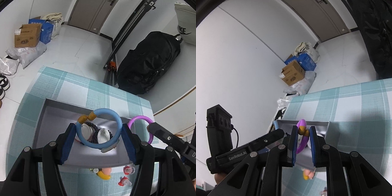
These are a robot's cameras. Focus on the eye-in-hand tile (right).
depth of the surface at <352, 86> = 23.3 centimetres
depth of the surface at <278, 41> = 131.7 centimetres
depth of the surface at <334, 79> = 95.0 centimetres
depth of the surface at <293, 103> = 39.1 centimetres
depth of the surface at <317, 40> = 209.0 centimetres
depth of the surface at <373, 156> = 9.5 centimetres
